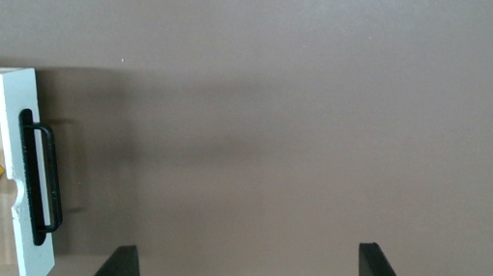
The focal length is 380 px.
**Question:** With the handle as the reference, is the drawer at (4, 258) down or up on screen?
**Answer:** Down.

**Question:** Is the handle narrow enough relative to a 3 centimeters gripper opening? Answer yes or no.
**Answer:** No.

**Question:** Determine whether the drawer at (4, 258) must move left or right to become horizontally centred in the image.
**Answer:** Right.

